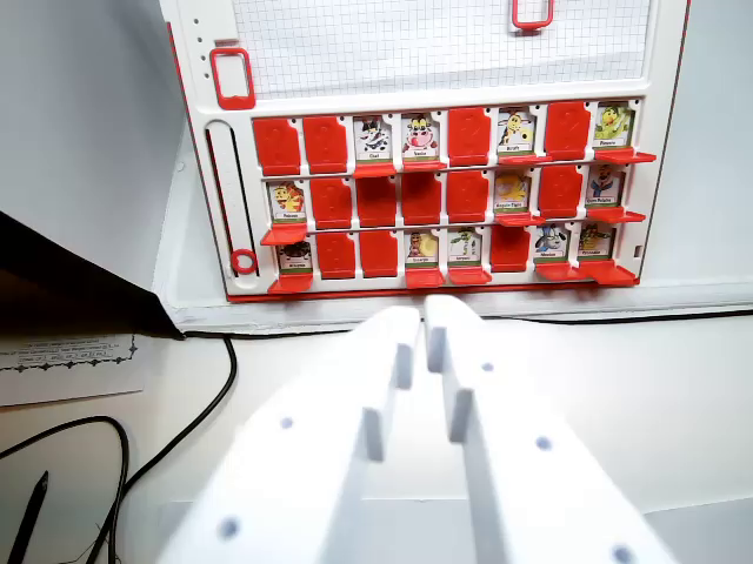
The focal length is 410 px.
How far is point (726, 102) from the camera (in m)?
0.337
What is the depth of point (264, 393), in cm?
29.5
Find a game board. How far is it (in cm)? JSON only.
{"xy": [424, 206], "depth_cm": 28.3}
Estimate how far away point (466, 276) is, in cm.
29.5
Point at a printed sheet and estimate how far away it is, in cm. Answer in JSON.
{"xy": [65, 357], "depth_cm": 30.4}
